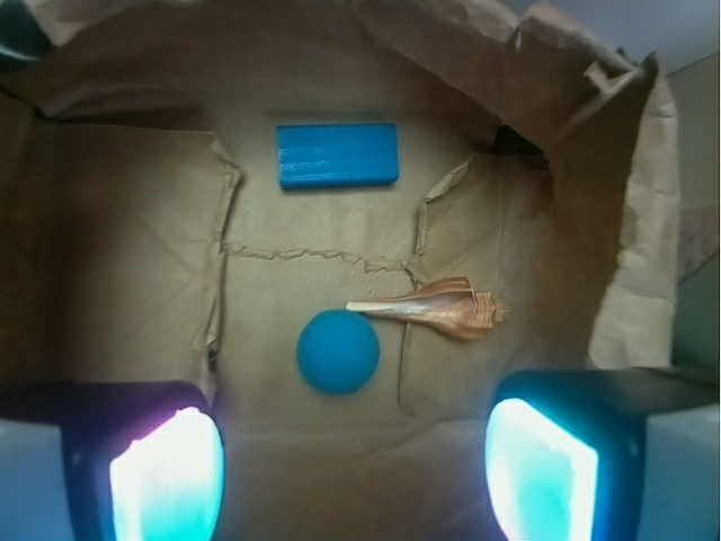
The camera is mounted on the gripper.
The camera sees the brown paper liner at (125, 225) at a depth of 0.181 m.
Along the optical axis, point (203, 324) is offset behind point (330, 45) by 0.028 m.
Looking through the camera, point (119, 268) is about 0.180 m away.
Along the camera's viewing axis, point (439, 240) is 0.202 m out.
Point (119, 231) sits 0.180 m from the camera.
